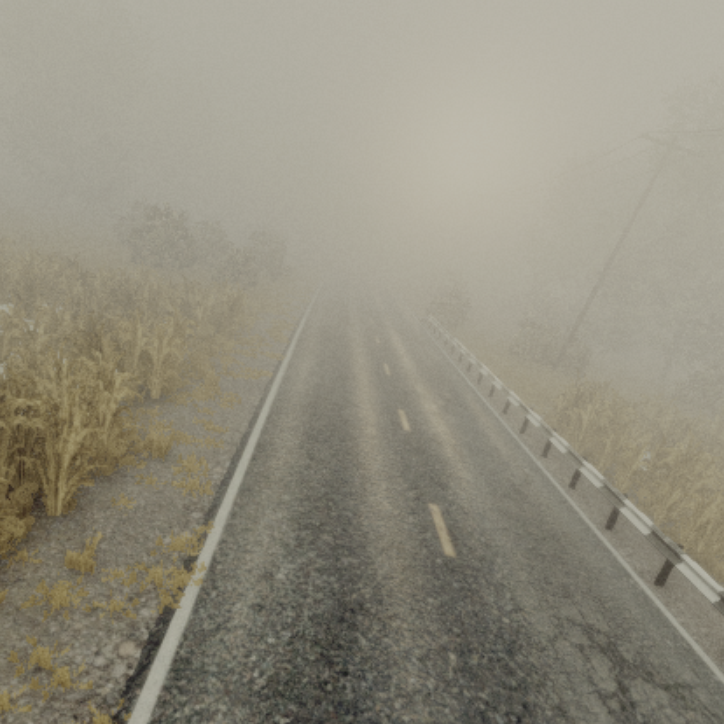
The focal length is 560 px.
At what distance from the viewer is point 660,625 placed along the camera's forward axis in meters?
8.81

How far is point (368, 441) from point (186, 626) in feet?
24.6

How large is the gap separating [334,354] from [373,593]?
48.1 ft

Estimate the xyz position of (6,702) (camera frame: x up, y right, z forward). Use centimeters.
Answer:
(-300, -314, 434)

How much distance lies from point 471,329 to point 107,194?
33473 millimetres

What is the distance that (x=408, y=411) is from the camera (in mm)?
16222

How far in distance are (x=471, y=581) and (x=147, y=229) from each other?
93.4 feet

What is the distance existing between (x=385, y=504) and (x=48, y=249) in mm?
24767

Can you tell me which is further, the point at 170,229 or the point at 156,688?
the point at 170,229

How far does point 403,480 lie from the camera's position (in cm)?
1126

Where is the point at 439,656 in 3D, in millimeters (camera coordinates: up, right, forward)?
(-3470, 893, 6420)

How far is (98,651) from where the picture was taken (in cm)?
529

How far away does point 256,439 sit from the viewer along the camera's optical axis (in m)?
11.5

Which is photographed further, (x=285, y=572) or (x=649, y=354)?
(x=649, y=354)

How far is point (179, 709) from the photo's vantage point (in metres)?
4.76

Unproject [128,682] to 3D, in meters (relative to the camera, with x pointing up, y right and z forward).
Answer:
(-3.16, -2.29, 5.00)

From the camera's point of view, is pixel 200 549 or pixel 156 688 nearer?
pixel 156 688

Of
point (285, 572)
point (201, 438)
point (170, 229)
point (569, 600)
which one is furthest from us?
point (170, 229)

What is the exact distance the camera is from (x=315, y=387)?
16.4 metres

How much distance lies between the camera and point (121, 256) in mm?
31850

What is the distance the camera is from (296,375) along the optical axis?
17280 millimetres

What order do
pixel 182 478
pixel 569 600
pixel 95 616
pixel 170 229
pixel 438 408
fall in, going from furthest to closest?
1. pixel 170 229
2. pixel 438 408
3. pixel 182 478
4. pixel 569 600
5. pixel 95 616
